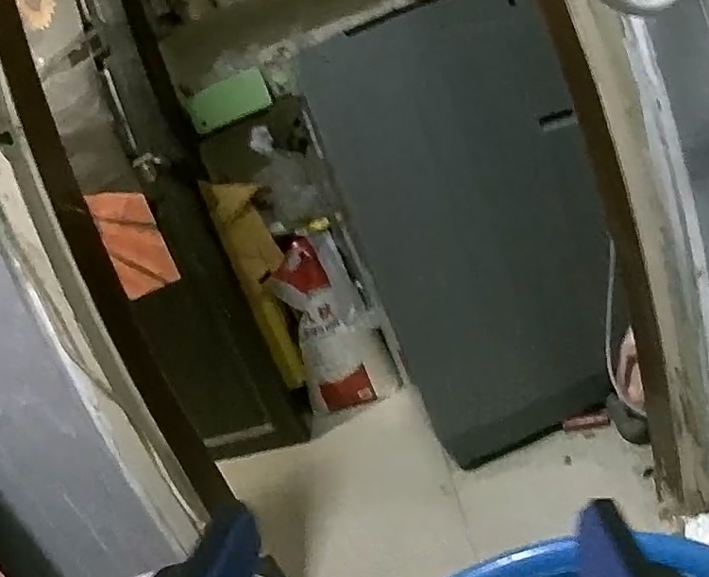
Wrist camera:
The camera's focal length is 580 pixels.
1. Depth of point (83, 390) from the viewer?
65.4 cm.
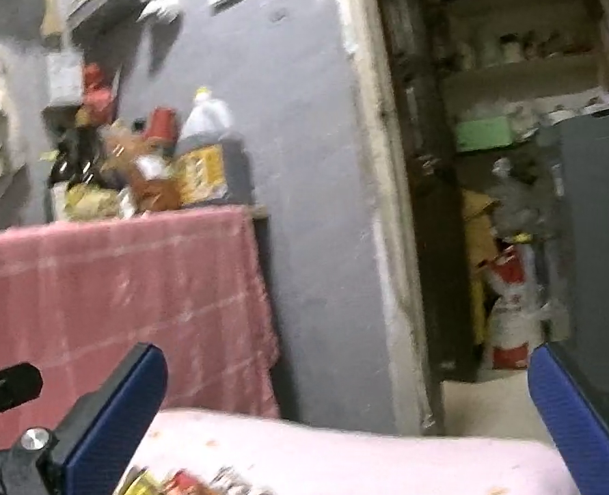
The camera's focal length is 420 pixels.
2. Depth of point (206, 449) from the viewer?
37.4 cm.
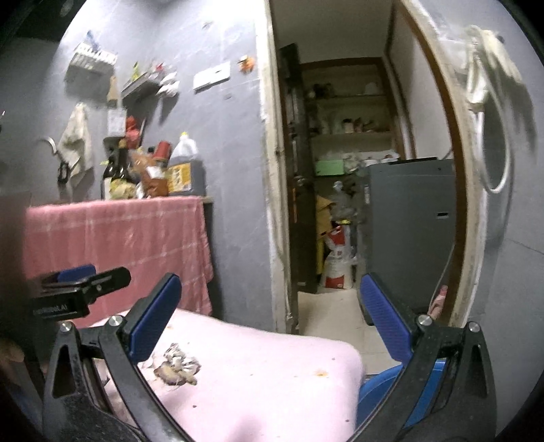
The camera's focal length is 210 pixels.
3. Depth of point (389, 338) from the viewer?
6.8 cm.
